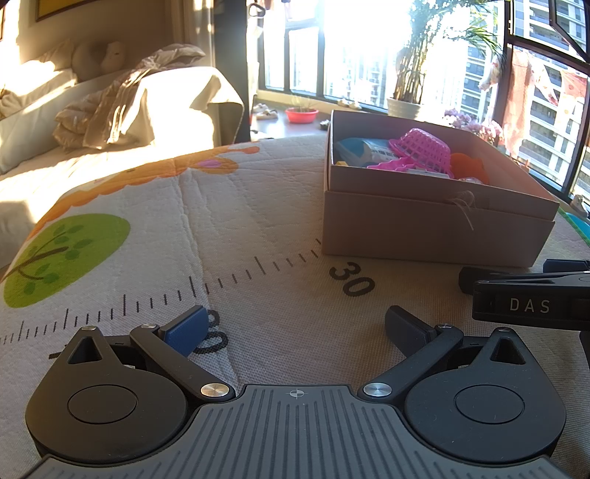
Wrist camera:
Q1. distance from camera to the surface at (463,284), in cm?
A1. 16.7 cm or so.

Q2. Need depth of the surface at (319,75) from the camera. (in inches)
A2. Approximately 109.5 in.

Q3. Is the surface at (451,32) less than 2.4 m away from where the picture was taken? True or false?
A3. True

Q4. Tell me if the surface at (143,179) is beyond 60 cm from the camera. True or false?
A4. False

